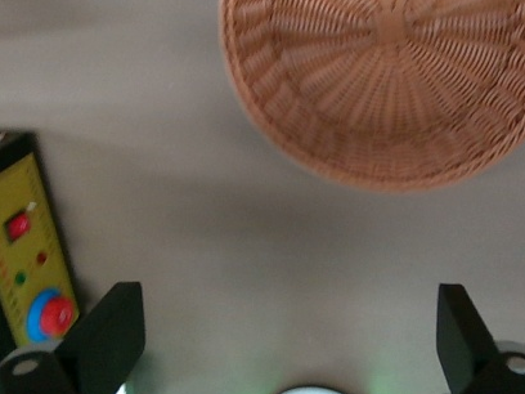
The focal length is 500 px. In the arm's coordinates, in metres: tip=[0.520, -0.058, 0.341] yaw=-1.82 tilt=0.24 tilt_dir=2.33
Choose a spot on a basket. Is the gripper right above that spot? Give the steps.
Basket: at (400, 8)
Going straight down, the gripper lands at: (361, 60)
Offset right in the picture ~ 0.034 m
Offset up in the picture ~ 0.048 m
Picture right, in the arm's axes = (cos(yaw), sin(yaw)) = (cos(-1.82), sin(-1.82)) = (-0.247, -0.969)
Picture up, in the arm's axes = (-sin(yaw), cos(yaw)) = (0.969, -0.247)
Move = offset right * picture right + offset up * picture up = 0.034 * (-0.247, -0.969) + 0.048 * (0.969, -0.247) = (0.038, -0.045) m
New position = tip + move = (0.520, -0.058) + (0.038, -0.045) = (0.558, -0.103) m
Length of the move = sqrt(0.038**2 + (-0.045)**2) = 0.059 m
Lined up (within 0.02 m)? 0.059 >= 0.02, so no
